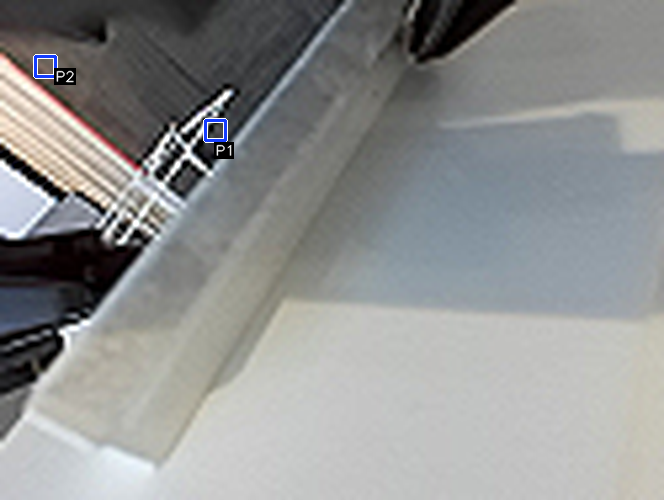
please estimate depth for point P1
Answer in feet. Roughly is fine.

It's 7 ft away.

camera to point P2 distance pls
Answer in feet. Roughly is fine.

7 ft from the camera.

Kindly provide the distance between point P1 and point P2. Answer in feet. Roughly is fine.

Estimated: 3 ft.

